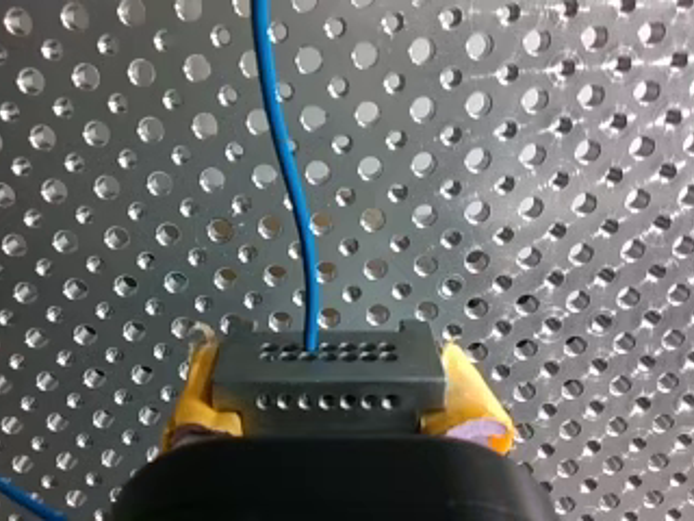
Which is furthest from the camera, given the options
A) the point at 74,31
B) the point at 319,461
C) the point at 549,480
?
the point at 549,480

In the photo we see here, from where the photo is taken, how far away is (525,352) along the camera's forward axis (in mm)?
278

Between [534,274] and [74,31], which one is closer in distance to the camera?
[74,31]

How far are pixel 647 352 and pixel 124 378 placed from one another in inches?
8.61

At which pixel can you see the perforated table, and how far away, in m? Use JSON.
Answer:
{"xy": [558, 218], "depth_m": 0.257}

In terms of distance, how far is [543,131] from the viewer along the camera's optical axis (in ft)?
0.808

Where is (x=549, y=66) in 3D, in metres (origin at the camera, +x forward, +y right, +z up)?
(0.239, 0.072, 0.069)

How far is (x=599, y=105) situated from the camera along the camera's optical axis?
244 mm

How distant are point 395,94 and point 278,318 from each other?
100 millimetres

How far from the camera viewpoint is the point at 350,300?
26.5 cm

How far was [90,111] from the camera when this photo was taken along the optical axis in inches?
9.31

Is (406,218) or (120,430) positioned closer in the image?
(406,218)

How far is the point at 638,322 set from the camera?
0.273 metres

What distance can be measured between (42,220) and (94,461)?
110 millimetres

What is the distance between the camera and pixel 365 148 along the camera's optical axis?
0.245 meters

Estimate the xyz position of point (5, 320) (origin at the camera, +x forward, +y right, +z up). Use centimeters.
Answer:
(26.2, -14.0, -2.4)

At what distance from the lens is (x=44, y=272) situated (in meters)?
0.256

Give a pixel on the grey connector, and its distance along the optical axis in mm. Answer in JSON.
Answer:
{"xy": [328, 376], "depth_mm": 117}

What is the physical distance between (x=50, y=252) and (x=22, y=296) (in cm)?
2.4

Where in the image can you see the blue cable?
(289, 172)
